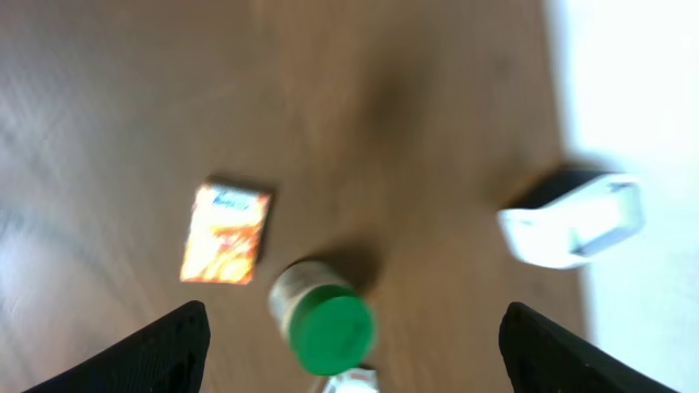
Q1. In which direction, leftward or rightward from the camera, would a sideways sweep of the jar bring it into contact with the scanner?
A1. rightward

Q2. With a dark bar growing down from the image's top, would the scanner stay uncovered longer than the jar?
A2. no

Q3. Does a push to the left in the image carry the scanner toward or away from the jar?
A3. toward

Q4. To crop the packet at (226, 231) out of the photo while keeping the jar, which edge should you trim from: top or bottom?
A4. top

Q5. Does `assert z(the jar) <= z(the scanner)` pass, with z the distance along the camera's optical axis?
A5. yes

